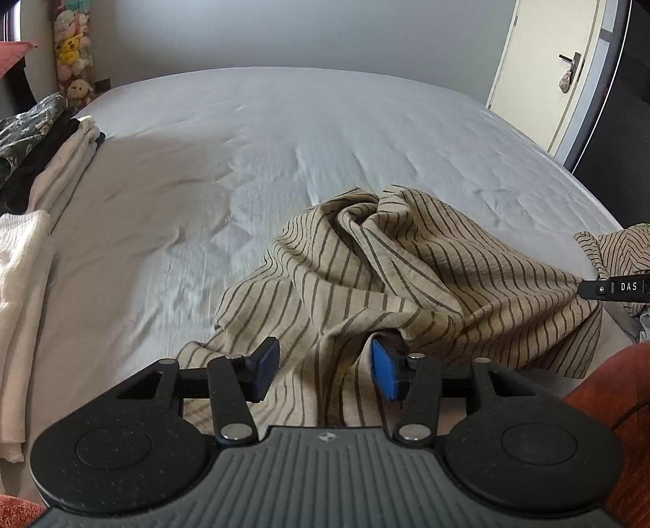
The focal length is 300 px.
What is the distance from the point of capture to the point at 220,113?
1.964 feet

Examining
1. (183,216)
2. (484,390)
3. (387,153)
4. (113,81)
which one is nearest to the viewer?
(484,390)

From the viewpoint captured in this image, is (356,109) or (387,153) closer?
(387,153)

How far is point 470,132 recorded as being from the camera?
73.9 cm

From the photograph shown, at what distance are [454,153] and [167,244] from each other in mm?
608

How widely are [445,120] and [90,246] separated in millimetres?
899

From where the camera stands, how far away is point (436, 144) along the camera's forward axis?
2.034 ft

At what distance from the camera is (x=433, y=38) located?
157.5 cm

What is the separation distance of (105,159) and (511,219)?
78.2 centimetres

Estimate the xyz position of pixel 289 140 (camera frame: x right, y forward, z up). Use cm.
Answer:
(-7.5, 53.1, 25.0)

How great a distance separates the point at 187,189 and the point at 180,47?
5.528 feet

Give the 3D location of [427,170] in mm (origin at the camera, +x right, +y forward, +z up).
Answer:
(188, 526, 192)

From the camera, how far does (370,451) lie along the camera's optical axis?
5.5 cm

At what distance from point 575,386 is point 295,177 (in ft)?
1.611

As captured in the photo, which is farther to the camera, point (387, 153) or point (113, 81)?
point (113, 81)

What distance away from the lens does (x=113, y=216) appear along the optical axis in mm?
351

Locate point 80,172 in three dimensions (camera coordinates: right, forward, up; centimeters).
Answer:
(-45.9, 39.3, 18.6)

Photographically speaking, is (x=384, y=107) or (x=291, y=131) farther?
(x=384, y=107)

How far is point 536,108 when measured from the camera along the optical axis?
5.159 feet

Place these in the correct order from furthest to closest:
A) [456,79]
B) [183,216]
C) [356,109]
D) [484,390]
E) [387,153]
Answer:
[456,79] → [356,109] → [387,153] → [183,216] → [484,390]

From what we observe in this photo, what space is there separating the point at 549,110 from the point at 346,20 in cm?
151.3

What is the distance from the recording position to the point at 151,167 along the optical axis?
1.428ft

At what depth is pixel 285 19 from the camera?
134.2 cm
